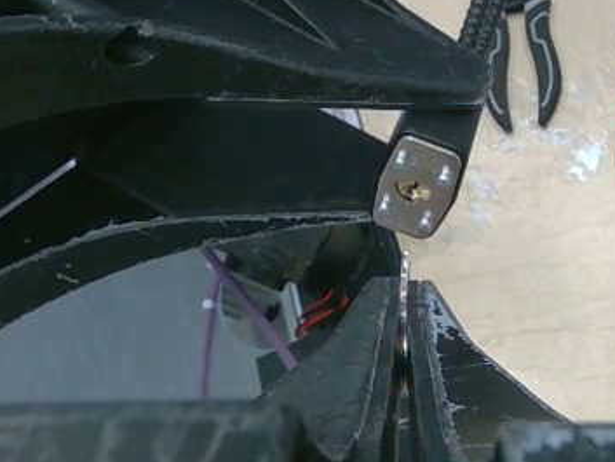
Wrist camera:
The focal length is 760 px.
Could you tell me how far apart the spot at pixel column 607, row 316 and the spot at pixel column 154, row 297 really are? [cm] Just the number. 36.3
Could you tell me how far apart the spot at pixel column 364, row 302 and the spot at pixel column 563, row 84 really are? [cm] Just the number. 44.7
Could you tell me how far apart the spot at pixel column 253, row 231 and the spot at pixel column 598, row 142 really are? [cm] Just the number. 37.7
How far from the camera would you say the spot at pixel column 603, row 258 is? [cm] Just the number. 47.2
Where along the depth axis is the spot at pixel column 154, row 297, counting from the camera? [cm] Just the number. 64.8
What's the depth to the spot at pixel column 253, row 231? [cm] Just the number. 18.9
